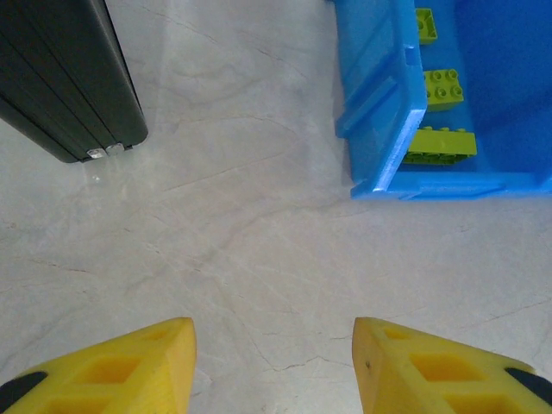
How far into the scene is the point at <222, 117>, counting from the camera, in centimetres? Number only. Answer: 28.1
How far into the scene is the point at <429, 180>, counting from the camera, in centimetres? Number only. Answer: 24.0
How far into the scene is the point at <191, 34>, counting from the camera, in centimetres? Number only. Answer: 28.9
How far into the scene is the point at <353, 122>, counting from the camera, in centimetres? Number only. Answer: 26.2
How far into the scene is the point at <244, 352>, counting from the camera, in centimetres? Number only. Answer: 25.2
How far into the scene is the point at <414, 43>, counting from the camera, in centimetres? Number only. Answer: 19.1
